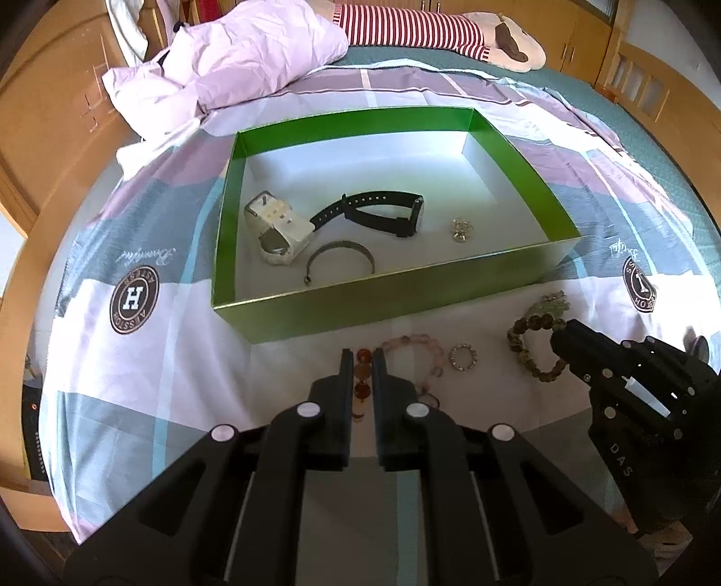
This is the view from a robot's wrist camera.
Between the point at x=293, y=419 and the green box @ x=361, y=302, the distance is 4.3 inches.
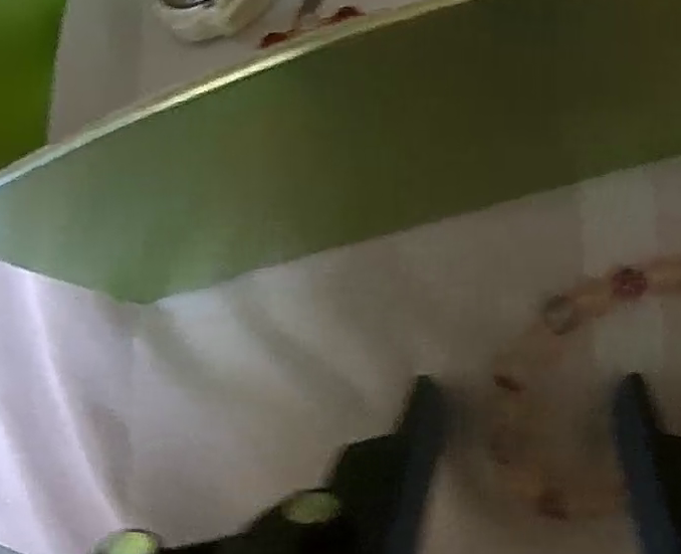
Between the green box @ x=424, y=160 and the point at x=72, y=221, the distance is 2.4 inches.
